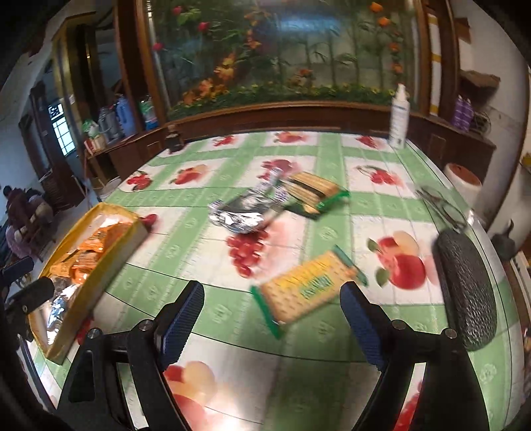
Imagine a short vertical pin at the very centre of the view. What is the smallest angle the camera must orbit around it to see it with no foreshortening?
40 degrees
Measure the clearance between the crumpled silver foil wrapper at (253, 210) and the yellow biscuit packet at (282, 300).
7.2 cm
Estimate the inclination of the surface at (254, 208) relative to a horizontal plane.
7 degrees
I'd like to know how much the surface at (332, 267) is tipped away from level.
1 degree
